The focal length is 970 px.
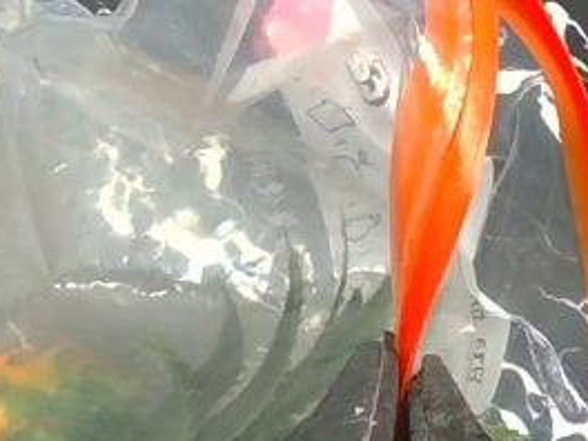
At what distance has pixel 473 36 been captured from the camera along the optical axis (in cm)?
13.2

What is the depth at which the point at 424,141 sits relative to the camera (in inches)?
5.14

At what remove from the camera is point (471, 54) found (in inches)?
5.18

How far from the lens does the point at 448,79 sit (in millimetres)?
132

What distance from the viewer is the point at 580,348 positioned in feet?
1.30

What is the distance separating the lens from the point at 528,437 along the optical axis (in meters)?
0.38

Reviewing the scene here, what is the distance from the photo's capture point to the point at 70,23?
35.3 cm
